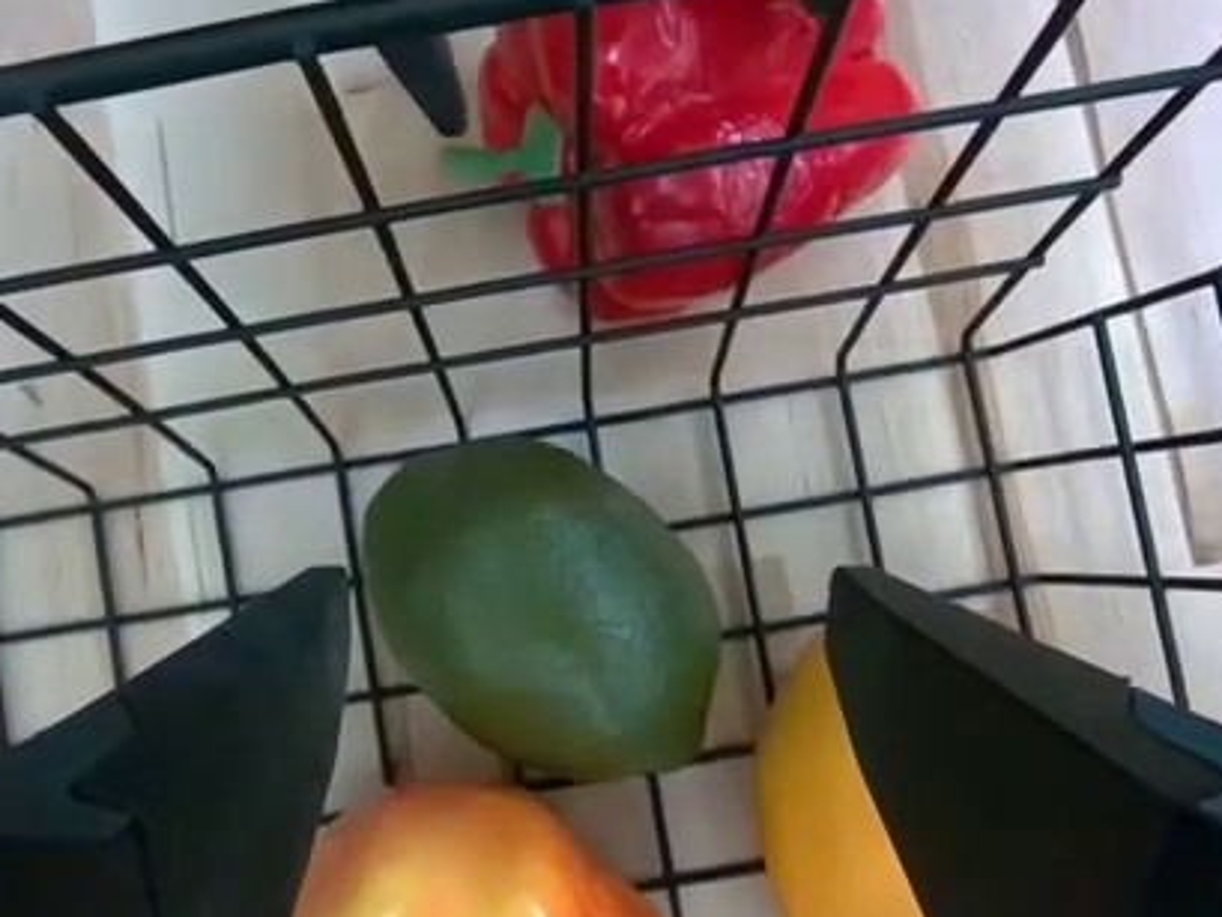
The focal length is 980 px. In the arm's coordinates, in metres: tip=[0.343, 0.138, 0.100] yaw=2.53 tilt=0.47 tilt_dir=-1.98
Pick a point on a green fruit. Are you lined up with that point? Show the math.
Green fruit: at (542, 607)
Going straight down, the gripper lands at: (614, 592)
Gap right in the image ≈ -0.013 m
Gap up in the image ≈ -0.003 m
Image right, in the arm's axes = (cos(yaw), sin(yaw)) = (cos(2.53), sin(2.53)) = (-0.819, 0.574)
Image up, in the arm's axes = (-sin(yaw), cos(yaw)) = (-0.574, -0.819)
Move = gap right * image right + gap up * image up = -0.013 * (-0.819, 0.574) + (-0.003) * (-0.574, -0.819) = (0.012, -0.005) m
Goal = tip + move = (0.343, 0.138) + (0.012, -0.005) = (0.355, 0.133) m
Distance to move = sqrt(0.012^2 + (-0.005)^2) = 0.013 m
Lined up (within 0.02 m)? 0.013 < 0.02, so yes
